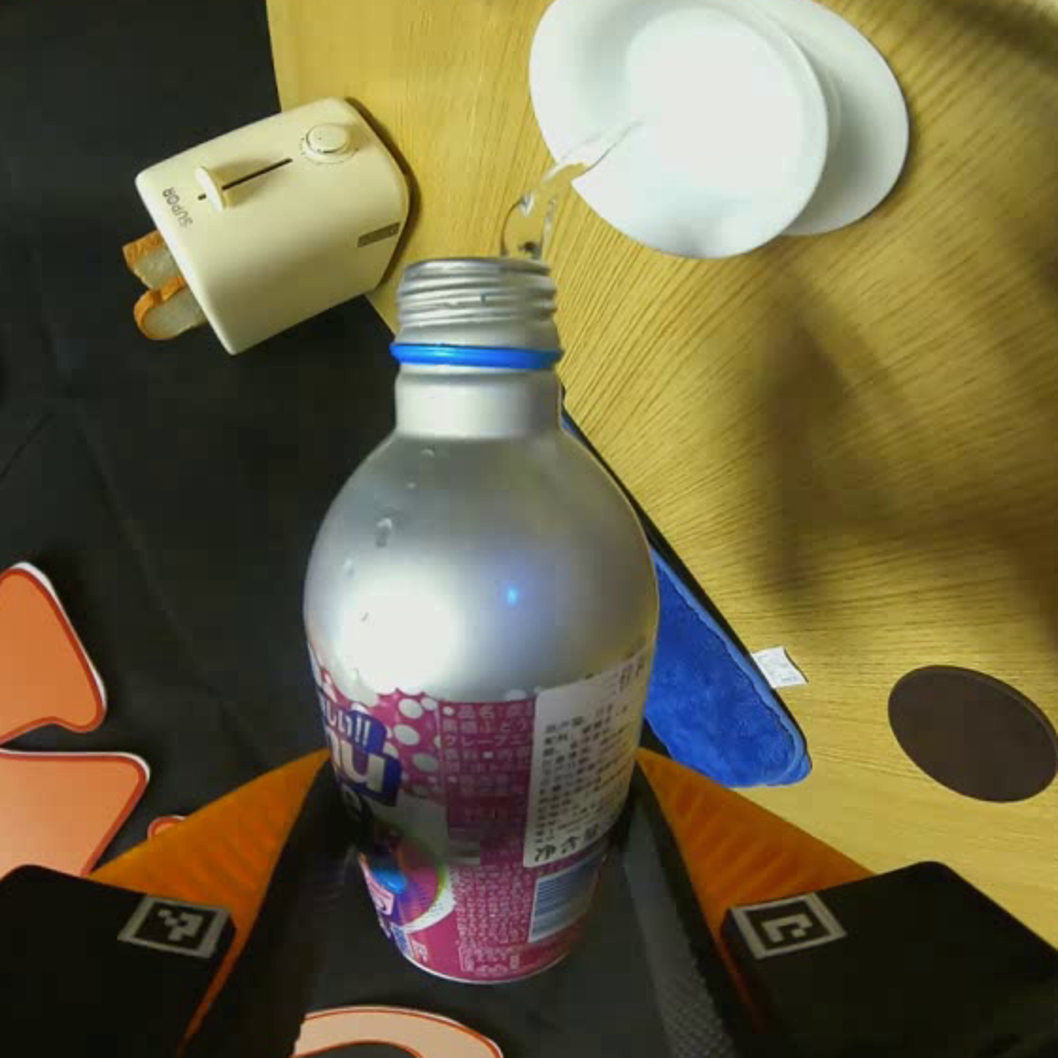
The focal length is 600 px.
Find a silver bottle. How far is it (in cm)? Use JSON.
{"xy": [484, 577], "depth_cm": 8.1}
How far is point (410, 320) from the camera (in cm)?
8.8
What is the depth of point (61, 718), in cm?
35.6
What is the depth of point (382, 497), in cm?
8.9
